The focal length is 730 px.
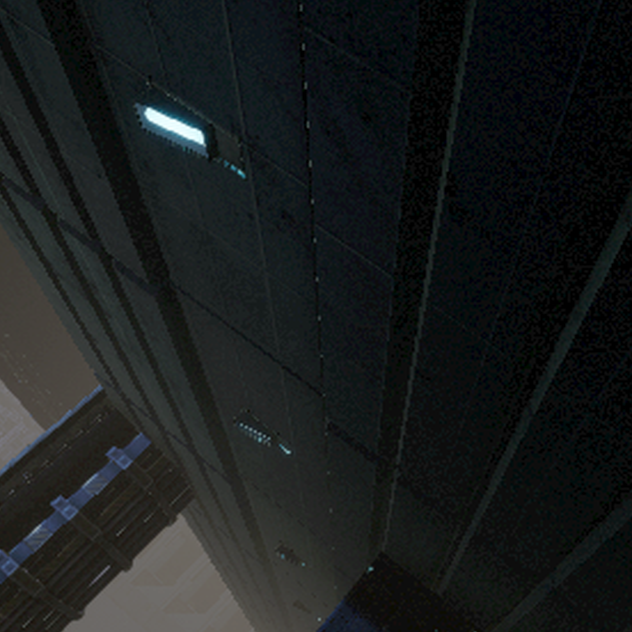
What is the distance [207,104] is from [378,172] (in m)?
1.82

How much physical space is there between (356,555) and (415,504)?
12.7 feet

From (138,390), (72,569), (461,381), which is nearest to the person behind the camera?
(461,381)

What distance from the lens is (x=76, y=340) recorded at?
1383 cm

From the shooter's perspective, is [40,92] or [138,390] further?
[138,390]

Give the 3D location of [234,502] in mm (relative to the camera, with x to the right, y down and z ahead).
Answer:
(-1492, 3728, 14910)

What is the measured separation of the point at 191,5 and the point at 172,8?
0.21 m

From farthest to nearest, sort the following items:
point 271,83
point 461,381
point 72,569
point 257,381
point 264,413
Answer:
1. point 72,569
2. point 264,413
3. point 257,381
4. point 461,381
5. point 271,83

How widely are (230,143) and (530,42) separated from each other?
3082mm

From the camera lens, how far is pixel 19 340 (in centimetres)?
3096

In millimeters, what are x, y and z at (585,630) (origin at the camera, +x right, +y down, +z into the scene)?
(2635, 3098, 6681)

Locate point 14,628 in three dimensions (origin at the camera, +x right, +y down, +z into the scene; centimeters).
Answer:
(-549, 593, 1486)

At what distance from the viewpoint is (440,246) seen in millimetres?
4150

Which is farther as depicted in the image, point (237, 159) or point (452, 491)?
point (452, 491)

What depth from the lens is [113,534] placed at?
15749 millimetres

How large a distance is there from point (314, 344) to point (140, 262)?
228 centimetres

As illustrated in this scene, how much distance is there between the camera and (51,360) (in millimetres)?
33109

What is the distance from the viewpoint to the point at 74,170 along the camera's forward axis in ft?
25.1

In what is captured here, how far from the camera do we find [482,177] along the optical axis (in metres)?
3.53

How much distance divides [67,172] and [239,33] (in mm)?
3972

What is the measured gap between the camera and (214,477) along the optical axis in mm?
14441

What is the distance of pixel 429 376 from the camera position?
211 inches

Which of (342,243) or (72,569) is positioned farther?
(72,569)
